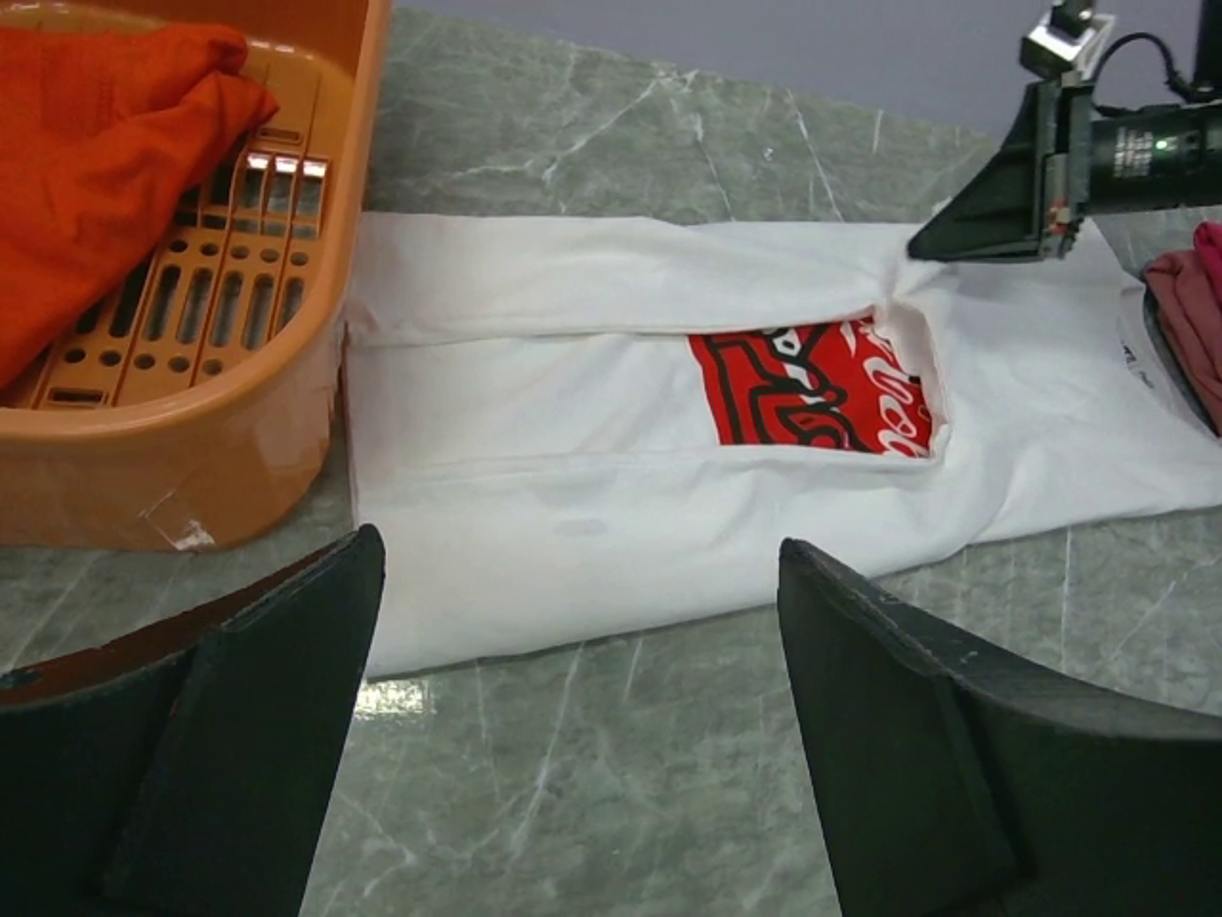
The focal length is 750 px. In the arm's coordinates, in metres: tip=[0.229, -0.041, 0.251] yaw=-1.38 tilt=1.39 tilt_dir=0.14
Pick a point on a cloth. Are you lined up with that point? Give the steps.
Cloth: at (117, 123)
Going straight down, the gripper lands at: (464, 734)
Error right in the picture: about -0.213 m
Error up in the picture: about 0.277 m
Picture right, in the arm's axes = (cos(yaw), sin(yaw)) = (cos(-1.38), sin(-1.38)) = (0.190, -0.982)
Picture up, in the arm's axes = (-sin(yaw), cos(yaw)) = (0.982, 0.190)
Move = error right * picture right + error up * picture up = -0.213 * (0.190, -0.982) + 0.277 * (0.982, 0.190) = (0.232, 0.262) m
New position = tip + move = (0.229, -0.041) + (0.232, 0.262) = (0.461, 0.221) m
Length of the move = sqrt(0.232^2 + 0.262^2) = 0.350 m
Lined up (within 0.02 m)? 0.350 >= 0.02, so no
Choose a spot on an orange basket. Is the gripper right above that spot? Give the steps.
Orange basket: at (167, 428)
Going straight down, the gripper lands at: (464, 734)
Error right in the picture: about -0.107 m
Error up in the picture: about 0.055 m
Picture right, in the arm's axes = (cos(yaw), sin(yaw)) = (cos(-1.38), sin(-1.38)) = (0.190, -0.982)
Picture up, in the arm's axes = (-sin(yaw), cos(yaw)) = (0.982, 0.190)
Move = error right * picture right + error up * picture up = -0.107 * (0.190, -0.982) + 0.055 * (0.982, 0.190) = (0.034, 0.116) m
New position = tip + move = (0.229, -0.041) + (0.034, 0.116) = (0.263, 0.075) m
Length of the move = sqrt(0.034^2 + 0.116^2) = 0.121 m
Lined up (within 0.02 m)? 0.121 >= 0.02, so no
